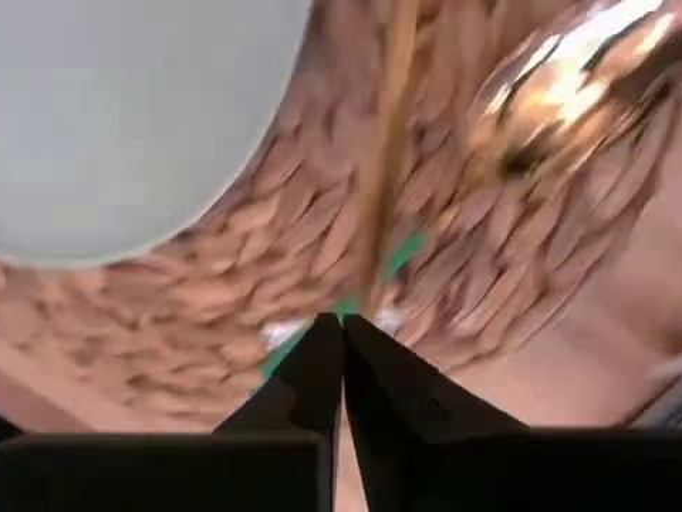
**Question:** What's the z-distance of point <34, 169> from the camera? Tell me briefly.
**Answer:** The distance between the lens and point <34, 169> is 18.7 centimetres.

**Question:** how far away is point <471, 347> from the camera in this shot
Tell me briefly.
**Answer:** The estimated depth of point <471, 347> from the camera is 19.8 centimetres.

**Question:** I'd like the distance from the camera to point <577, 366>. Tell me briefly.
**Answer:** The distance from the camera to point <577, 366> is 20.6 centimetres.

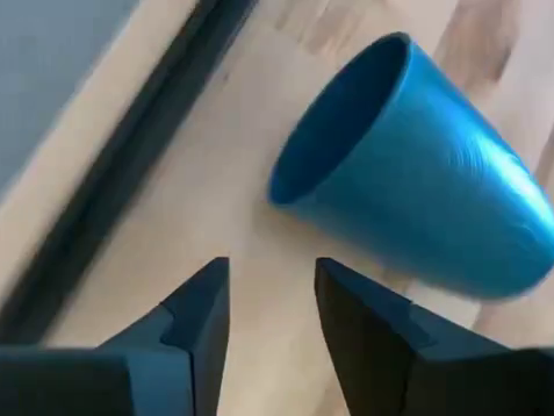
**Question:** What's the z-distance of point <344, 308> from the camera? Tell me briefly.
**Answer:** The distance between the lens and point <344, 308> is 8.6 centimetres.

**Question:** how far away is point <472, 215> from the camera in this shot
Tell me briefly.
**Answer:** The estimated depth of point <472, 215> from the camera is 14.5 centimetres.

**Question:** I'd like the distance from the camera to point <549, 388>. Tell me briefly.
**Answer:** The distance from the camera to point <549, 388> is 3.8 centimetres.

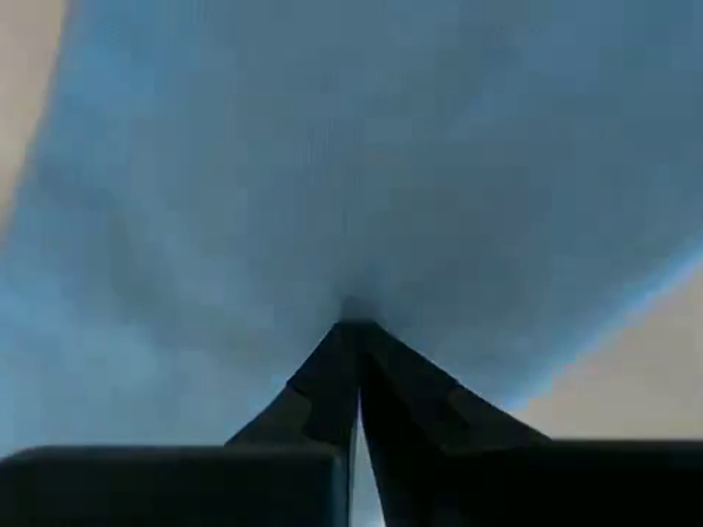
**Question:** What's the z-distance of point <472, 325> from the camera? Tell me briefly.
**Answer:** The distance between the lens and point <472, 325> is 10.5 centimetres.

**Question:** how far away is point <334, 395> from the camera in this shot
Tell me briefly.
**Answer:** The estimated depth of point <334, 395> from the camera is 7.0 centimetres.

**Question:** I'd like the distance from the camera to point <604, 316>. Tell me briefly.
**Answer:** The distance from the camera to point <604, 316> is 10.4 centimetres.

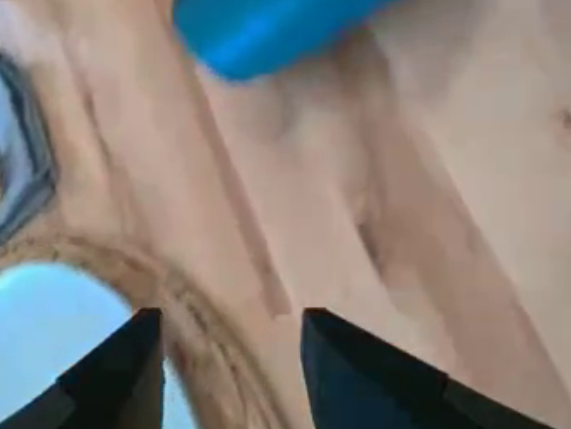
**Question:** What's the z-distance of point <292, 384> from the camera? Tell me briefly.
**Answer:** The distance between the lens and point <292, 384> is 26.5 centimetres.

**Question:** how far away is point <42, 101> from the camera in this shot
Tell me briefly.
**Answer:** The estimated depth of point <42, 101> from the camera is 38.4 centimetres.

**Question:** I'd like the distance from the camera to point <35, 351>. Tell me briefly.
**Answer:** The distance from the camera to point <35, 351> is 33.9 centimetres.

